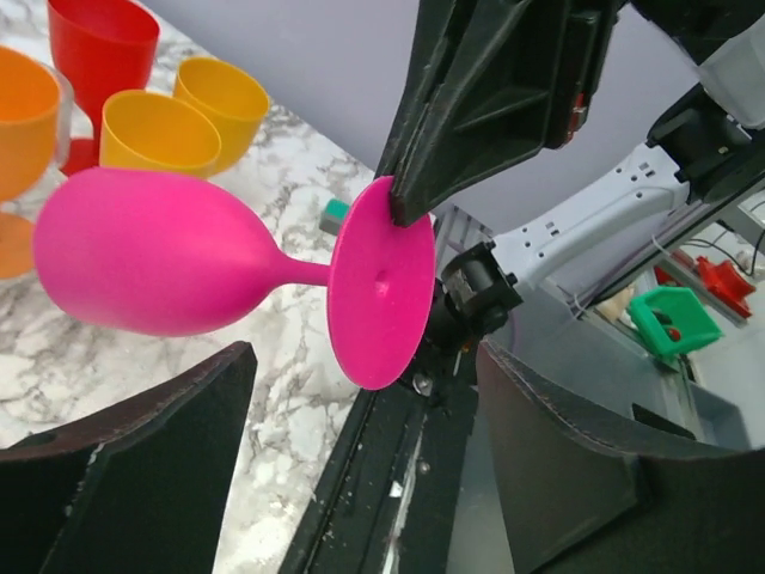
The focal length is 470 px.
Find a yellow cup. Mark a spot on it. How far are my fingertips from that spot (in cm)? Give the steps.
Where the fingertips would meet: at (365, 352), depth: about 14.9 cm
Yellow cup: at (224, 92), depth: about 46.1 cm
Ahead = object depth - fingertip depth = 46.1 - 14.9 = 31.2 cm
Right of the fingertips: about -15.4 cm
Down from the fingertips: about -21.7 cm
Total distance = sqrt(ahead^2 + right^2 + down^2) = sqrt(31.2^2 + (-15.4)^2 + (-21.7)^2) = 41.0 cm
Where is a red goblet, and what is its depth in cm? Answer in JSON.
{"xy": [102, 38], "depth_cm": 37.4}
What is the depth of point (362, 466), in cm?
46.0
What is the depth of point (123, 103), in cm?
35.2
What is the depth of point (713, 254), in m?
1.33
